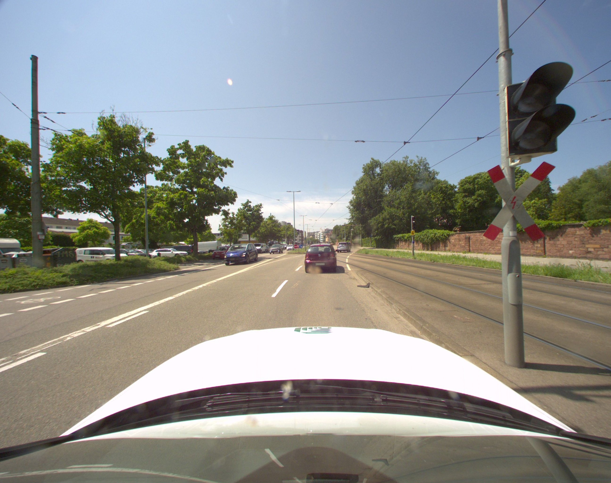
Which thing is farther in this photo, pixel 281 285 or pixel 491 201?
pixel 491 201

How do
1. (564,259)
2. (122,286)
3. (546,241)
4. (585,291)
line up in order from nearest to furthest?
1. (585,291)
2. (122,286)
3. (564,259)
4. (546,241)

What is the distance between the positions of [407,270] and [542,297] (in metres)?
5.84

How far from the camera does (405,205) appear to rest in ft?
132

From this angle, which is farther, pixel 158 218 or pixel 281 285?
pixel 158 218

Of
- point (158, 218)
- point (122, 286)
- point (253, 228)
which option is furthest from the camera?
point (253, 228)

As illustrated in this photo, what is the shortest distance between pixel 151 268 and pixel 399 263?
1635 cm

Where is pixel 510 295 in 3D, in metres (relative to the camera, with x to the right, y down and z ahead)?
(4.99, 1.35, 5.69)

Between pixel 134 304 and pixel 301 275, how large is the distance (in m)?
6.41

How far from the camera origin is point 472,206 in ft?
214

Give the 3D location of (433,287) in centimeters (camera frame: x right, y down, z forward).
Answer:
(373, 140, 688)

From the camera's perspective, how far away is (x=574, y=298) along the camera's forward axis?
5267 mm

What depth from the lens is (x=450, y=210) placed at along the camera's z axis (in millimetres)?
65105

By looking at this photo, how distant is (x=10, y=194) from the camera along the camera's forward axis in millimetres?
14571

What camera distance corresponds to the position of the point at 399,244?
39.1 meters

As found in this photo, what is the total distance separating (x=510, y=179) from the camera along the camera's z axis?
68440 millimetres

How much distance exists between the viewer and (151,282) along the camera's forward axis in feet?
33.4

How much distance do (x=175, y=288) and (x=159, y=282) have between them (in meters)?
2.24

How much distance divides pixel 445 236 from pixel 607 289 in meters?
20.1

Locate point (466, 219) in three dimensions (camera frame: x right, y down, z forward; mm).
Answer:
(46203, -5969, 67590)

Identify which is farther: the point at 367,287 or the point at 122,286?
the point at 122,286

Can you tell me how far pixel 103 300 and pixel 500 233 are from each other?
78.1 ft

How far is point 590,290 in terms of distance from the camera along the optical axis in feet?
19.9
